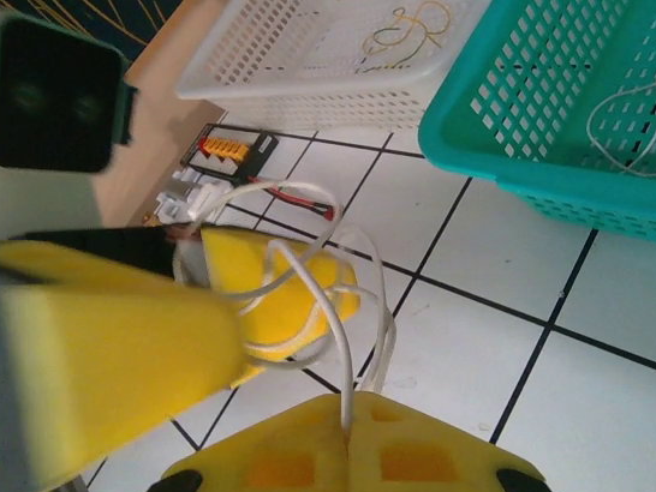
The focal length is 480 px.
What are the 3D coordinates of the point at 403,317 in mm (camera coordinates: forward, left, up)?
(335, -53, -51)

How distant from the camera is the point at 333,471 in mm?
64

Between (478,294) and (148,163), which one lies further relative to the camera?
(148,163)

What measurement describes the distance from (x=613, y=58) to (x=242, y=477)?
376mm

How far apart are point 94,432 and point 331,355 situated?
0.28m

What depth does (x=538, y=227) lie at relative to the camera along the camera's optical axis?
1.019 ft

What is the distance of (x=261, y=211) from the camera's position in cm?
49.0

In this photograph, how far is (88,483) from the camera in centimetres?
43.7

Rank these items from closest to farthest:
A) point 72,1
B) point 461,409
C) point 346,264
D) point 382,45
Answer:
point 346,264 → point 461,409 → point 382,45 → point 72,1

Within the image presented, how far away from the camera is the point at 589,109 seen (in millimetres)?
322

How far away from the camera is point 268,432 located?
75 mm

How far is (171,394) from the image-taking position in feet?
0.28

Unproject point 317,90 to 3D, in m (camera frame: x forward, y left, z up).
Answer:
(0.350, 0.007, 0.115)

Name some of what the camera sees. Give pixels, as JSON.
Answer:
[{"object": "cables", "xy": [324, 301]}]

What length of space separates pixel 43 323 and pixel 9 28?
9.7 centimetres

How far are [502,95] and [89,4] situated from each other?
1.772 ft

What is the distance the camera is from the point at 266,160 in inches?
20.97

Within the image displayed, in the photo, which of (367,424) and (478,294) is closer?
(367,424)
